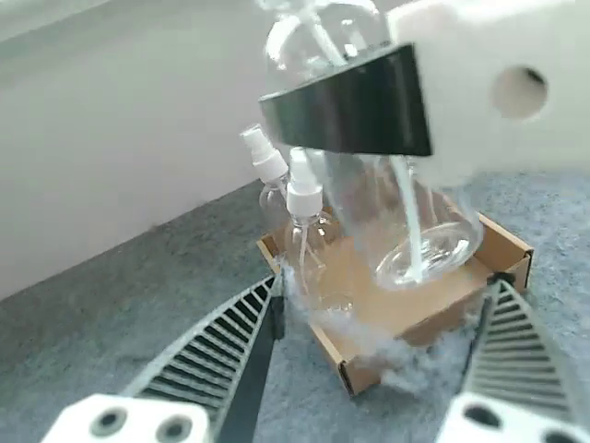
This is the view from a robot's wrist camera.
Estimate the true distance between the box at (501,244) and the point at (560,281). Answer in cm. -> A string stretched from the box at (501,244) to the point at (560,281) would measure 5.1 cm.
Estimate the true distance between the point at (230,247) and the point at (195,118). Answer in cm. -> A string stretched from the point at (230,247) to the point at (195,118) would measure 15.0 cm.
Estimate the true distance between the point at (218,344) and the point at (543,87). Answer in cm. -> A string stretched from the point at (218,344) to the point at (543,87) would measure 8.5 cm.
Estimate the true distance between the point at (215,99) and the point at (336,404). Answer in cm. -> A string stretched from the point at (215,99) to the point at (336,404) would measure 33.3 cm.
